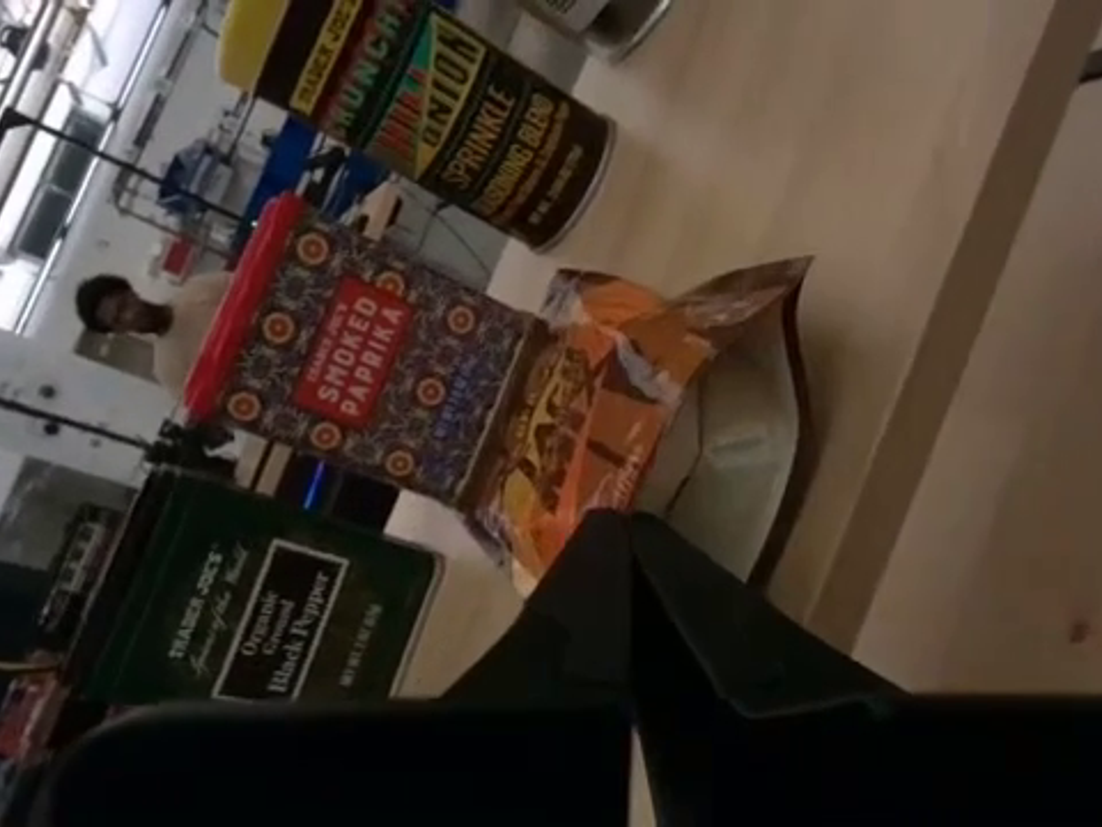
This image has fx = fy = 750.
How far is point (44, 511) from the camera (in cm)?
392.1
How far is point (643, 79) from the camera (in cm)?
22.6
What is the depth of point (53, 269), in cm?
360.8
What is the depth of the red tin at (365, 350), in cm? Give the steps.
Actual span ~ 6.0 cm
Endpoints: (316, 453), (410, 256)
Apparent span = sqrt((410 - 316)**2 + (453 - 256)**2) = 218 px
Depth = focal length * actual span / apparent span = 750 * 6.0 / 218 = 20.6 cm
